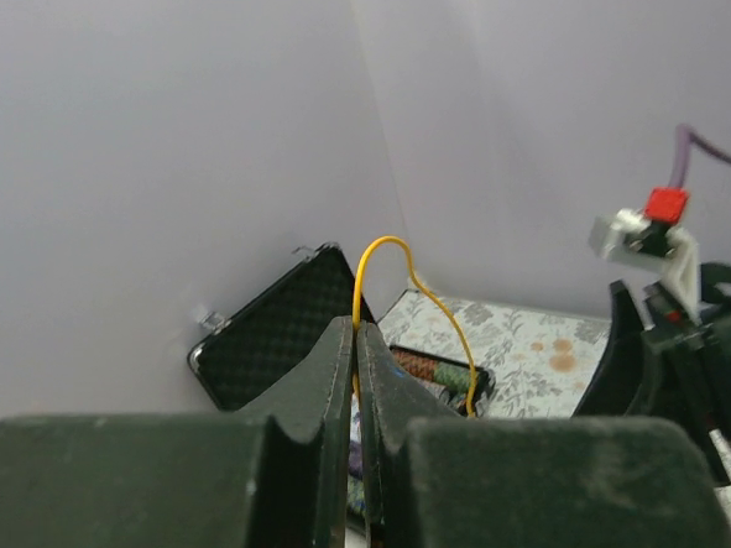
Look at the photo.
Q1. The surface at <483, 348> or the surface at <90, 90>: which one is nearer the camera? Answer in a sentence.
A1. The surface at <90, 90> is nearer the lens.

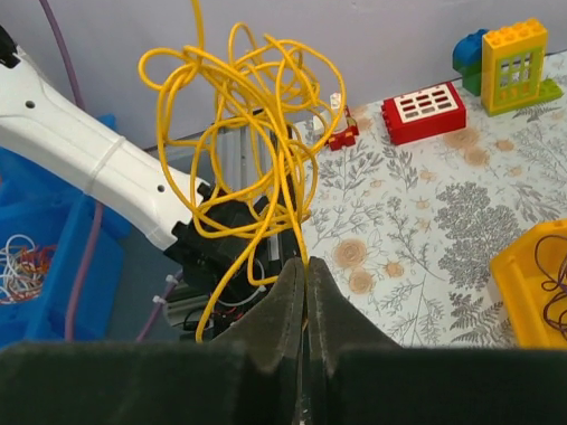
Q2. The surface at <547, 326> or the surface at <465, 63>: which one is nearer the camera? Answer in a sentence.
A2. The surface at <547, 326> is nearer the lens.

